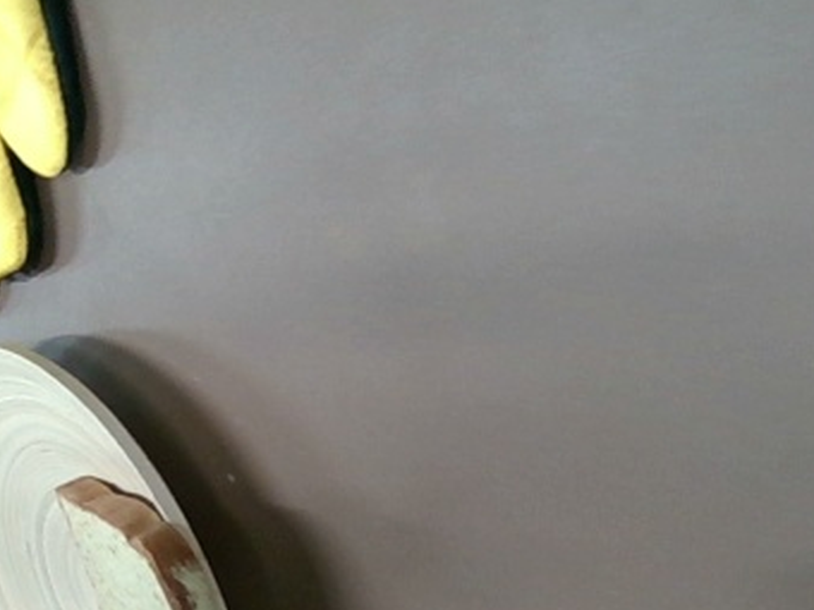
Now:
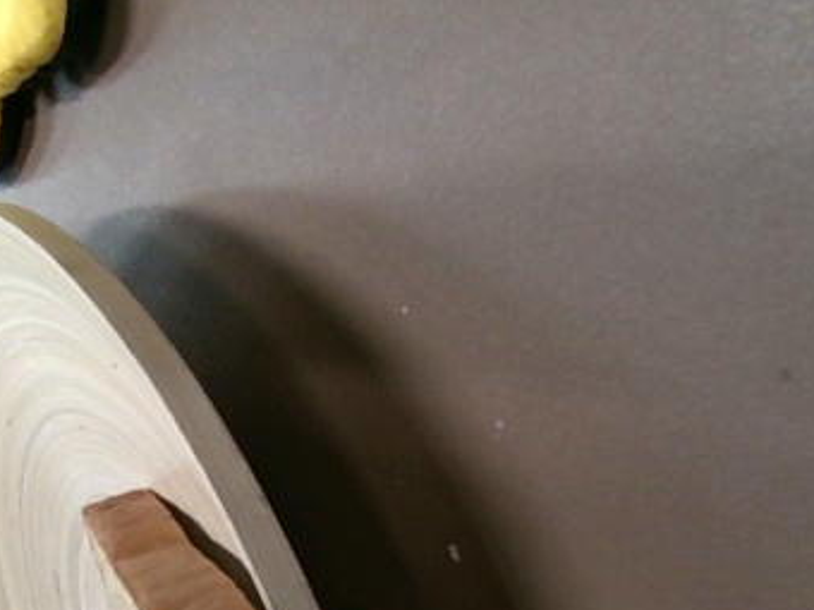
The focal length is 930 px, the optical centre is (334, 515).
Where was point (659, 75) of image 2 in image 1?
[262, 299]
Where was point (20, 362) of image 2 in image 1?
[6, 419]
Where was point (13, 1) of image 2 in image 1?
[0, 247]
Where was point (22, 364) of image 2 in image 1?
[8, 420]
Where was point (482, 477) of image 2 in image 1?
[235, 443]
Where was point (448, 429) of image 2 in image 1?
[220, 425]
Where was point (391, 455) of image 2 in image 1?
[201, 440]
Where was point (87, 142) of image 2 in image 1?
[34, 302]
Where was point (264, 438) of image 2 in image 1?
[144, 442]
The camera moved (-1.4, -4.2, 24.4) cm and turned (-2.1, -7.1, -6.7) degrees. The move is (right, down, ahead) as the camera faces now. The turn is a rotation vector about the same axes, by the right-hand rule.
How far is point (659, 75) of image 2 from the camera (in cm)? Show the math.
Match in image 1: (262, 299)
Lens distortion: small
With the camera's turn undone = (262, 299) rotated by (2.1, 7.1, 6.7) degrees = (405, 263)
Shift in x = 405 − 659 = -254 px
Pixels from centre = 405 − 334 = 71 px
Depth = (focal length × move right − pixels from centre × move ahead) ÷ shift = (930 × (-1.4) − 71 × 24.4) ÷ (-254) = (-1302 − 1732.4) ÷ (-254) = -3034.4 ÷ (-254) = 11.9 cm
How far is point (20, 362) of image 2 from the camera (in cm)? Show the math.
Match in image 1: (6, 419)
Lens distortion: small
With the camera's turn undone = (6, 419) rotated by (2.1, 7.1, 6.7) degrees = (144, 358)
Shift in x = 144 − 20 = 124 px
Pixels from centre = 144 − 334 = -190 px
Depth = (focal length × move right − pixels from centre × move ahead) ÷ shift = (930 × (-1.4) − (-190) × 24.4) ÷ 124 = (-1302 − (-4636)) ÷ 124 = 3334 ÷ 124 = 26.9 cm
